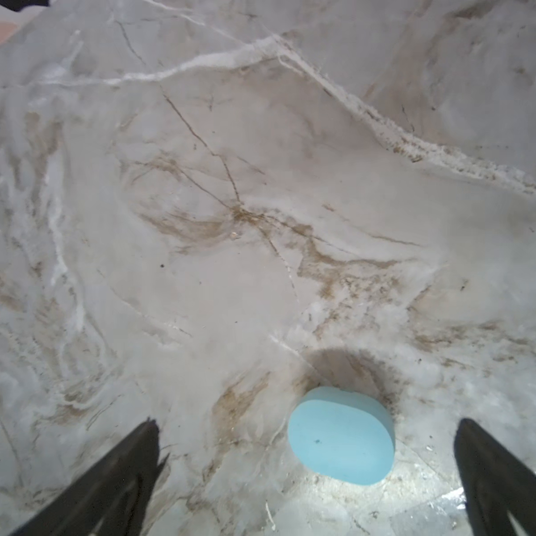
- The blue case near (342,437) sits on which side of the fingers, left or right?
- right
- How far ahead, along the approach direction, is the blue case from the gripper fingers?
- 4.5 centimeters
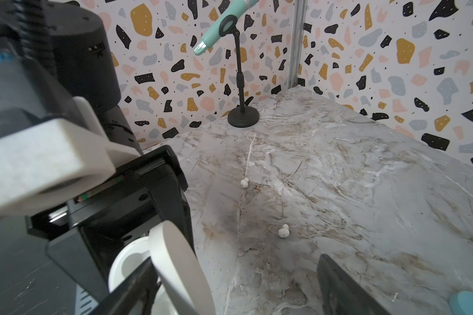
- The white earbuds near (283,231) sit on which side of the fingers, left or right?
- right
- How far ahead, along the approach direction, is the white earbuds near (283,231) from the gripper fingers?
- 20.0 centimeters
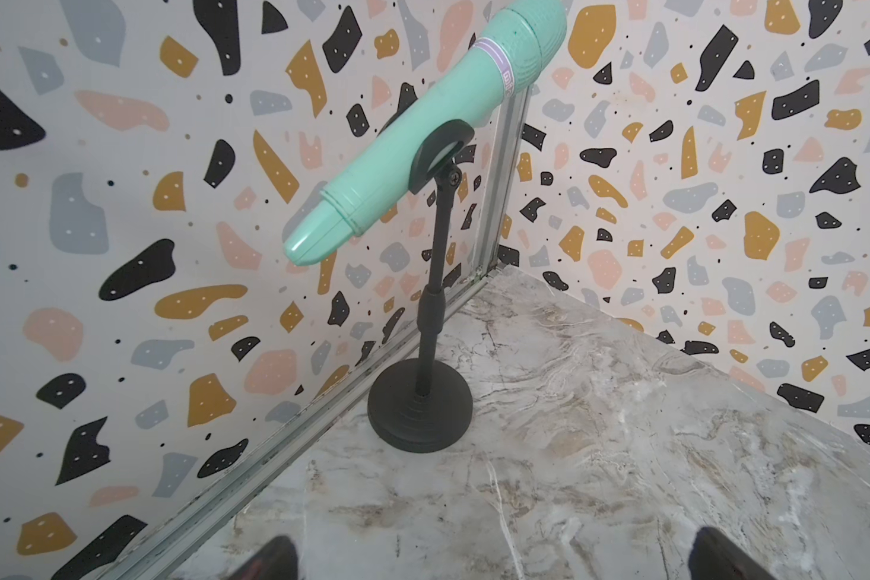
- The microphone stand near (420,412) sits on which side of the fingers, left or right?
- left
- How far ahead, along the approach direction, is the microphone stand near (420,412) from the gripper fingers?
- 27.1 centimeters
